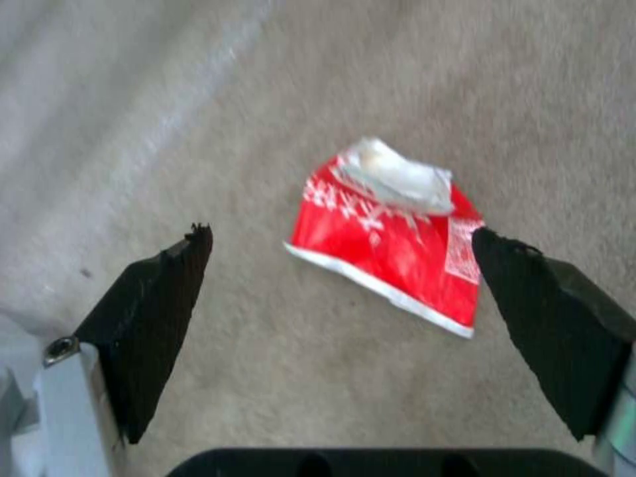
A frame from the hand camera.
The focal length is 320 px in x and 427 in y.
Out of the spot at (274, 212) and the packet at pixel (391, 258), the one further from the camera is the spot at (274, 212).
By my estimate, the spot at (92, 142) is 475 millimetres from the camera.
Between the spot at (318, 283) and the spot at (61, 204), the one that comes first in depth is the spot at (318, 283).
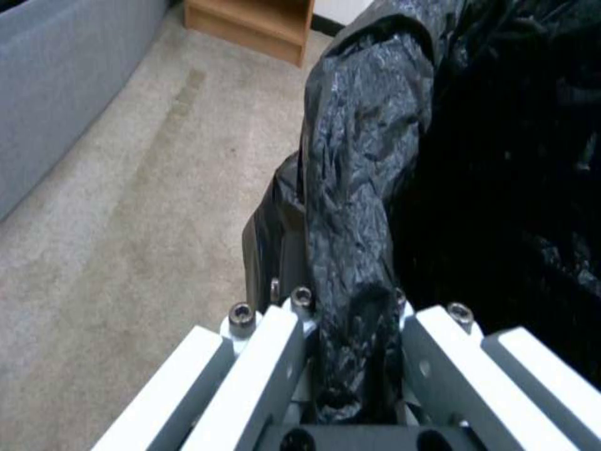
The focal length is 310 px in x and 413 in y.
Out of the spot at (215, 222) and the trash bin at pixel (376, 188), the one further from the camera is the spot at (215, 222).
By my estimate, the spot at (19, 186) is 472 millimetres from the camera.
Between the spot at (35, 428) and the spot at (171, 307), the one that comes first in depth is the spot at (35, 428).
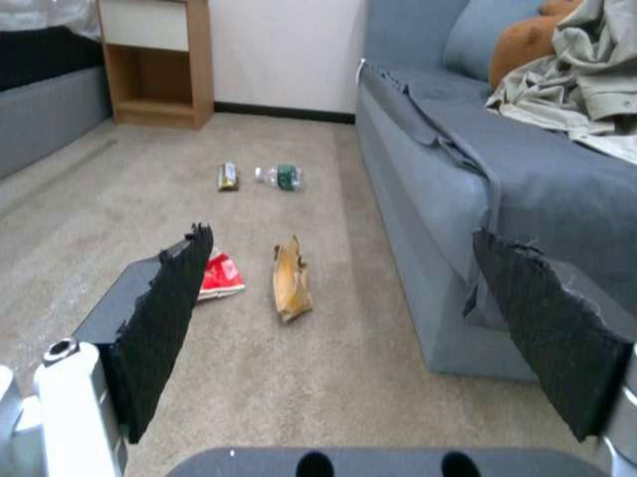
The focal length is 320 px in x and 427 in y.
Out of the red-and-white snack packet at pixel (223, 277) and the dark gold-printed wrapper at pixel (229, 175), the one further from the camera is the dark gold-printed wrapper.
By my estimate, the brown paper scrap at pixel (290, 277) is 721 millimetres from the camera.
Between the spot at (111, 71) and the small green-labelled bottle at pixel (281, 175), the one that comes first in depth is the small green-labelled bottle at pixel (281, 175).
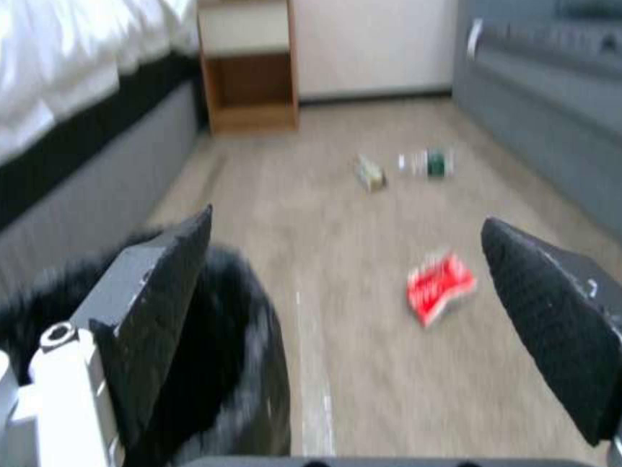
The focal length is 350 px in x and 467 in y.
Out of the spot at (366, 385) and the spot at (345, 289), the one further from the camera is the spot at (345, 289).
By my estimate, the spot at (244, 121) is 1614 millimetres from the camera.
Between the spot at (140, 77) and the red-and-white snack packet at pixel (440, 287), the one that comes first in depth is the red-and-white snack packet at pixel (440, 287).
